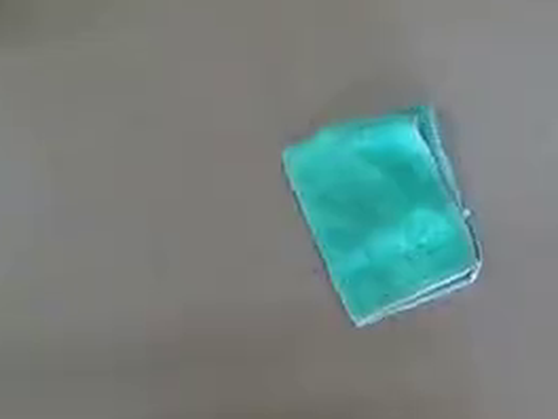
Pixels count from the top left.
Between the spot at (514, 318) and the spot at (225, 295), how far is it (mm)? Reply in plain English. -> Close to 228 millimetres.
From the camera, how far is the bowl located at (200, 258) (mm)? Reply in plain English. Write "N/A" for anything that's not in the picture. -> N/A
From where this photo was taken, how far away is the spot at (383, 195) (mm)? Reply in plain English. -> It's 620 millimetres away.
